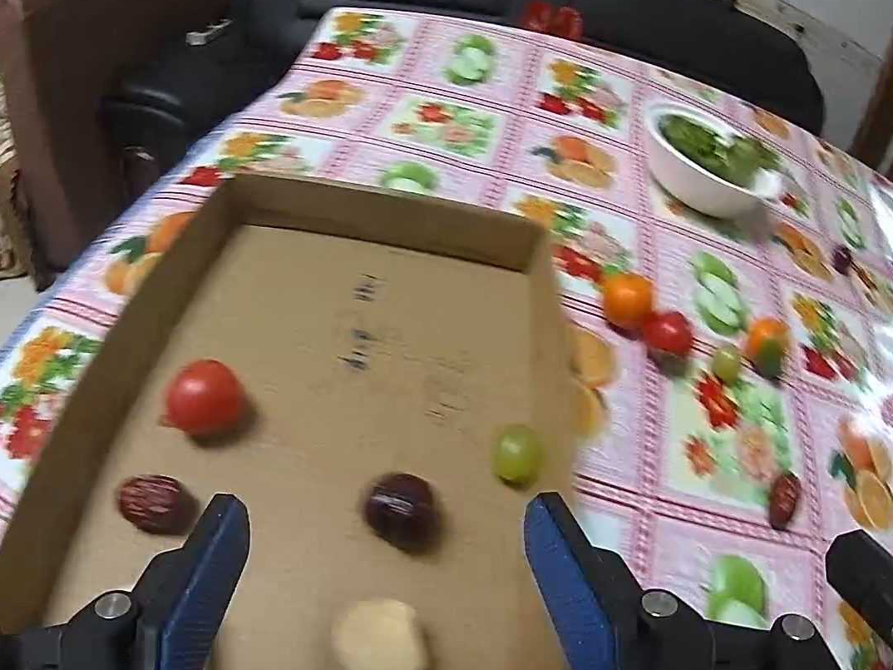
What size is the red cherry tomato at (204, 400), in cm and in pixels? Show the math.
Actual size: about 3.3 cm
Edge pixels: (204, 359), (204, 435)
Size in the image = 435 - 359 = 76 px
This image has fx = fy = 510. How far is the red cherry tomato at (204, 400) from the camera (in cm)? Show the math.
Distance from the camera = focal length * actual size / size in the image = 510 * 3.3 / 76 = 22.1 cm
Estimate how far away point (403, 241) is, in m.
0.31
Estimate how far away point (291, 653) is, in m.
0.17
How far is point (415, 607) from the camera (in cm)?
18.4
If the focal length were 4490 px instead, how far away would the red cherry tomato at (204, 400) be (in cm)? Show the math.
Distance from the camera = focal length * actual size / size in the image = 4490 * 3.3 / 76 = 195.0 cm
